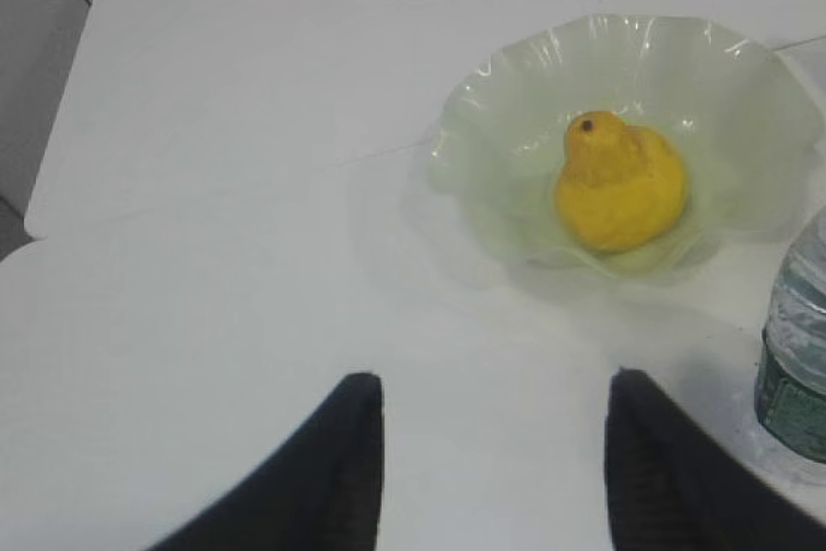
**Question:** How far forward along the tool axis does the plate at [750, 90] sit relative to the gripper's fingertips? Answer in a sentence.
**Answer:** Along the gripper's pointing direction, the plate at [750, 90] lies ahead of the fingertips by 349 mm.

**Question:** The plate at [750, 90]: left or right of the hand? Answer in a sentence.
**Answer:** Aligning the TCP with the plate at [750, 90] requires a shift to the right.

